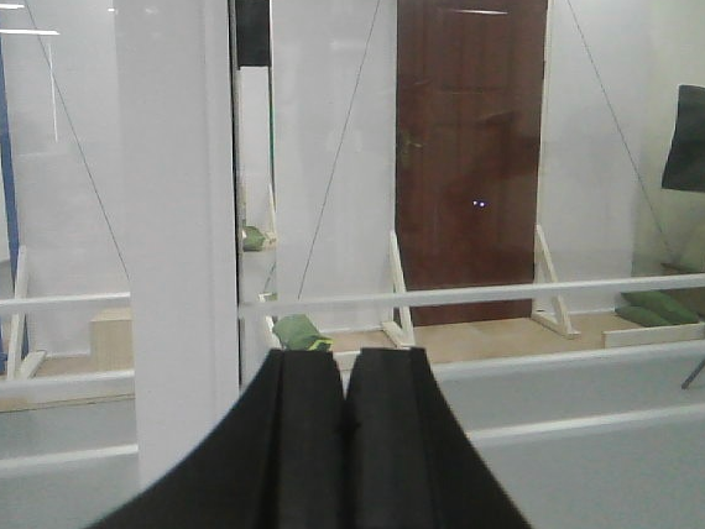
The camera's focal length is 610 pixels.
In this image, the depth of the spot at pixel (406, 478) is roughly 8.1 centimeters.
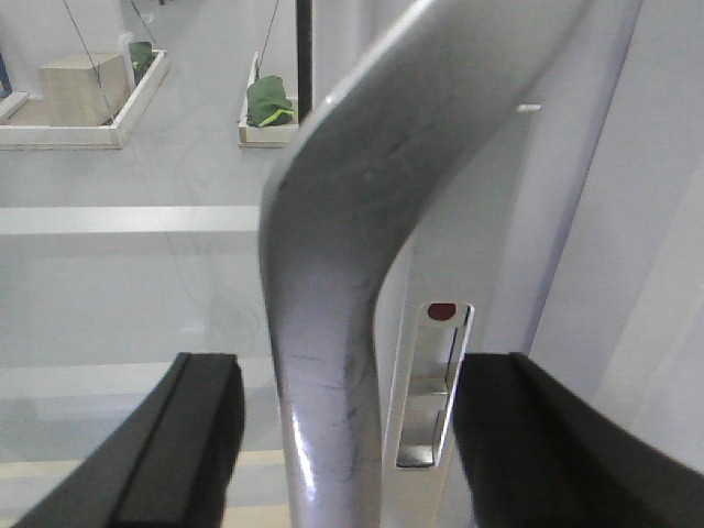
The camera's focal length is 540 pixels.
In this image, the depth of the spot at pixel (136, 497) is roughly 7.3 centimeters.
